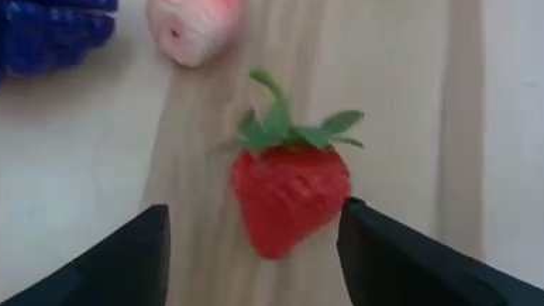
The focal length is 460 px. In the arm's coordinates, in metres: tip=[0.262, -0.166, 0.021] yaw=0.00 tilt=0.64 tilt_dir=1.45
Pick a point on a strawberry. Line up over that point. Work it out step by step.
Strawberry: at (289, 184)
Going straight down, the gripper lands at: (236, 231)
Offset right in the picture ≈ 0.010 m
Offset up in the picture ≈ 0.010 m
Picture right, in the arm's axes = (cos(yaw), sin(yaw)) = (cos(0.00), sin(0.00)) = (1.000, 0.000)
Picture up, in the arm's axes = (-sin(yaw), cos(yaw)) = (0.000, 1.000)
Move = offset right × picture right + offset up × picture up = 0.010 × (1.000, 0.000) + 0.010 × (0.000, 1.000) = (0.010, 0.010) m
Goal = tip + move = (0.262, -0.166) + (0.010, 0.010) = (0.272, -0.156) m
Distance to move = √(0.010² + 0.010²) = 0.014 m
Lined up to begin with (within 0.02 m)? 0.014 < 0.02, so yes
